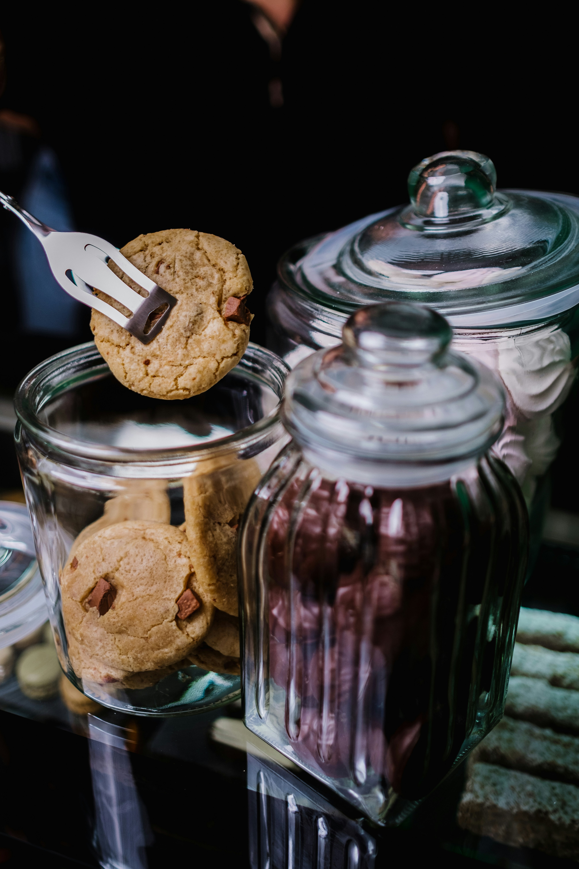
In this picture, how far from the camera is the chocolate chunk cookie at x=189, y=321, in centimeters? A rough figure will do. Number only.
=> 50
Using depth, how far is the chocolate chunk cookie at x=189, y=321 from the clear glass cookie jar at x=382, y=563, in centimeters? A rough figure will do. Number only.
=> 16
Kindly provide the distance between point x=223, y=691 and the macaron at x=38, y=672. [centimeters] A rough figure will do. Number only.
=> 12
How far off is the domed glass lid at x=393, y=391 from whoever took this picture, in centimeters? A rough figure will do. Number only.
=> 41
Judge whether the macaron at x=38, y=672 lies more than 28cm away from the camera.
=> yes
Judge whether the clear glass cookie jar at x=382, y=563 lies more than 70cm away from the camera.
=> no
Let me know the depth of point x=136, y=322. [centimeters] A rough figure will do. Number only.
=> 50
